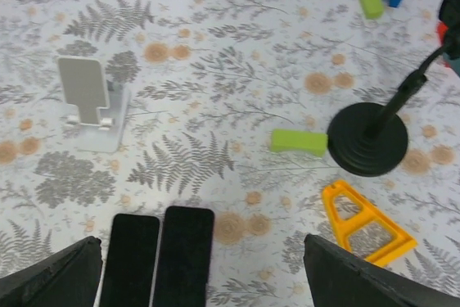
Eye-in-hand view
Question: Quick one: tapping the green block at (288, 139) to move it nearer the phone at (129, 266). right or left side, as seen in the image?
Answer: Right.

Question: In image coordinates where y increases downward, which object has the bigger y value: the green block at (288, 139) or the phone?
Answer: The phone.

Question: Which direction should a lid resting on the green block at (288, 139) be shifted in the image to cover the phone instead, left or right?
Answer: Left.

